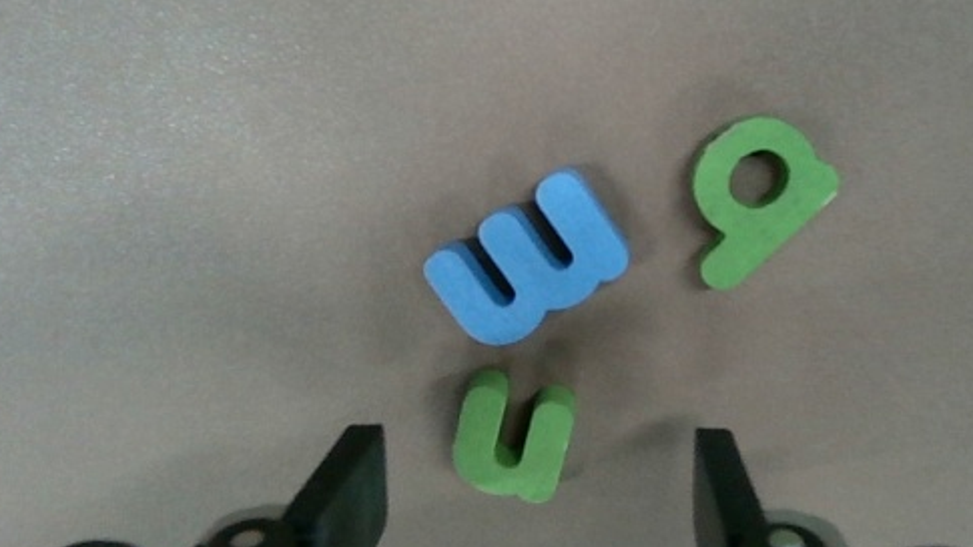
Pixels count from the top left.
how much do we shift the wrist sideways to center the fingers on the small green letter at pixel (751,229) 4.2 cm right.
